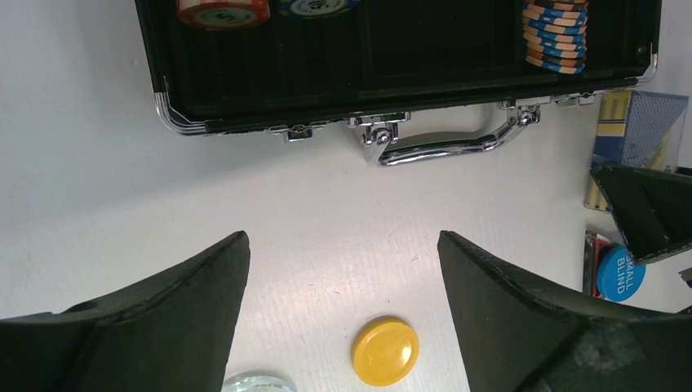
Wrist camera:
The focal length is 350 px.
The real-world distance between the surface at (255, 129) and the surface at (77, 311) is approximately 0.11 metres.
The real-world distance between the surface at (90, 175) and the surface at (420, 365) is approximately 0.25 metres.
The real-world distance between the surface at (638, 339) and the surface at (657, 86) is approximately 0.34 metres.
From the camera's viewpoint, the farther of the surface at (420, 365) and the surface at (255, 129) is the surface at (420, 365).
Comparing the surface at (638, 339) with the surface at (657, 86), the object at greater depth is the surface at (657, 86).
